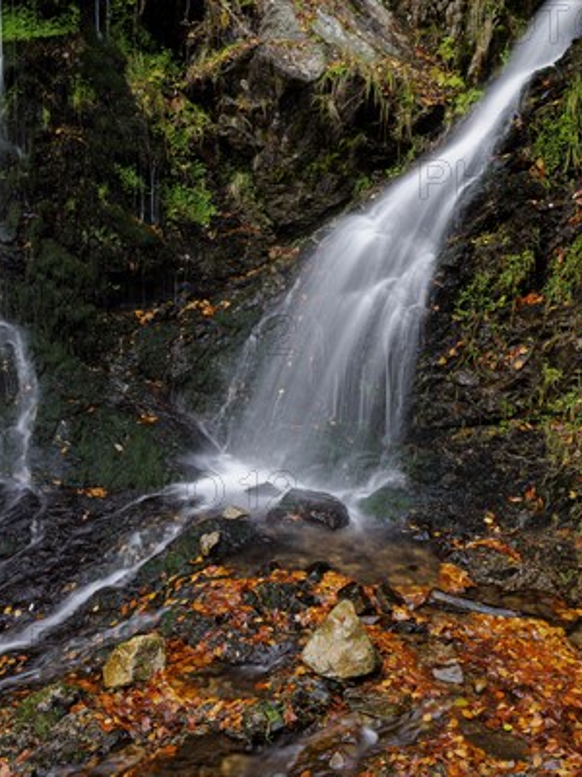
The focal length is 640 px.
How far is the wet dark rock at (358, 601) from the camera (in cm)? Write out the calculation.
Edge pixels: (343, 586), (377, 614)
True span ≈ 36.9 cm
Span in the image = √((377 - 343)² + (614 - 586)²) = 44 px
Depth = focal length · true span / span in the image = 640 · 36.9 / 44 = 536.7 cm
